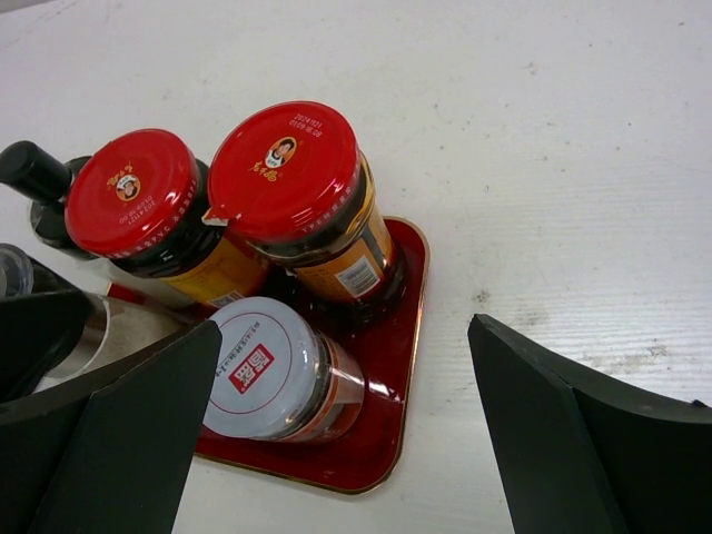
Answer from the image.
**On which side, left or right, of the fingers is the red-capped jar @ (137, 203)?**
Left, no doubt.

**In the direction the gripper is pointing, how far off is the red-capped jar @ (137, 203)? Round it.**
Roughly 6 cm.

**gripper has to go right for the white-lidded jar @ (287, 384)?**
no

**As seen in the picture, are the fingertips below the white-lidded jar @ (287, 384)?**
No.

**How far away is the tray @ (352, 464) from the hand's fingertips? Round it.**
Distance is 14 cm.

